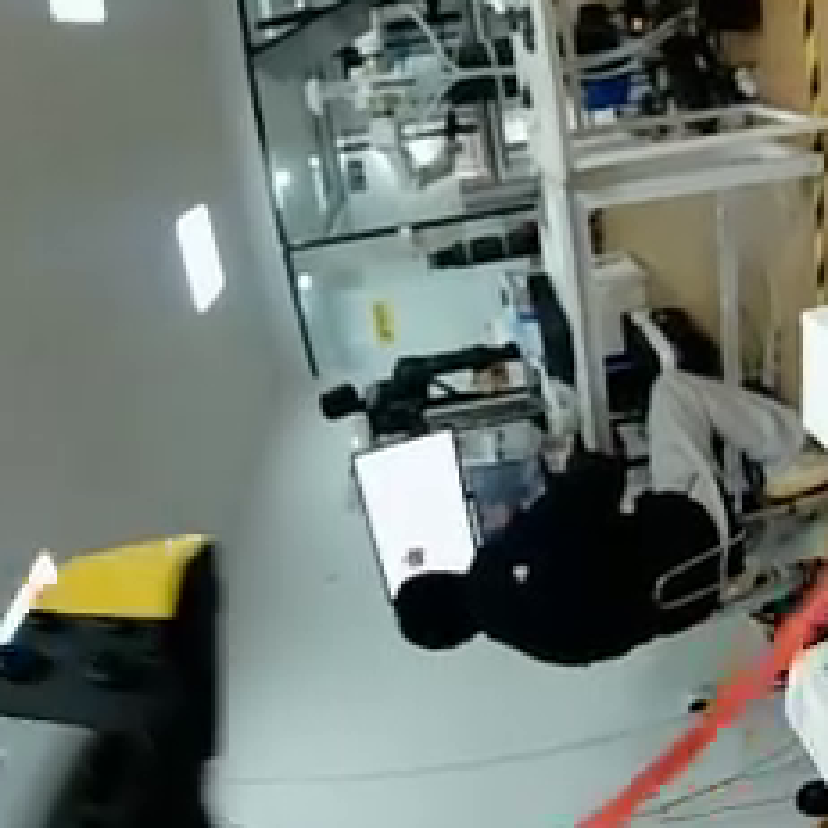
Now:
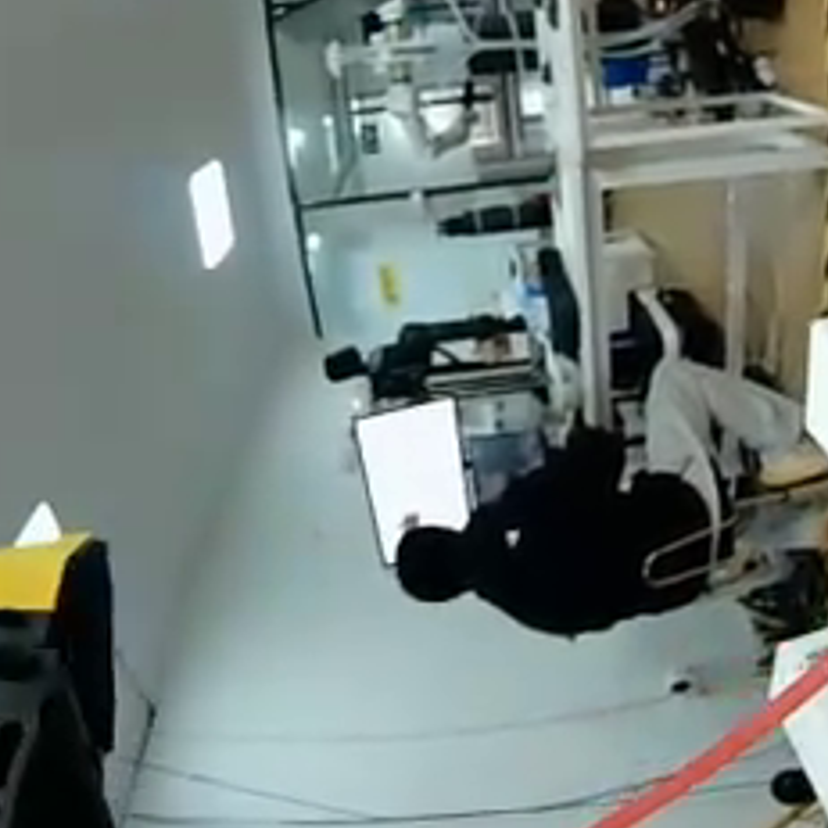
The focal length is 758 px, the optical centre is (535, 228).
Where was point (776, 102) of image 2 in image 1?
[758, 112]
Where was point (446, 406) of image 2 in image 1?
[444, 439]
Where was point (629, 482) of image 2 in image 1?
[632, 503]
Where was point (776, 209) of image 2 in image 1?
[765, 221]
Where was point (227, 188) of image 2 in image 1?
[214, 232]
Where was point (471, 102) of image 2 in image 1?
[454, 133]
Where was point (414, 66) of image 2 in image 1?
[395, 99]
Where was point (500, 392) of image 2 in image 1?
[498, 421]
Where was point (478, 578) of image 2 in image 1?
[485, 614]
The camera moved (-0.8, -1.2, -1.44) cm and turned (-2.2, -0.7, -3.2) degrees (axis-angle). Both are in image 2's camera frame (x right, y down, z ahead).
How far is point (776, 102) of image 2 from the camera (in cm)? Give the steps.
Match in image 1: (758, 112)
Lens distortion: too large to triangulate
Estimated depth: about 215.9 cm
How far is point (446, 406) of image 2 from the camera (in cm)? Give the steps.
Match in image 1: (444, 439)
Lens distortion: small
Without the rotation = (444, 439) rotated by (2.2, 0.7, 3.2) degrees = (444, 403)
Parallax in y = 403 - 406 = -3 px, too small to triangulate
Estimated depth: about 242.8 cm
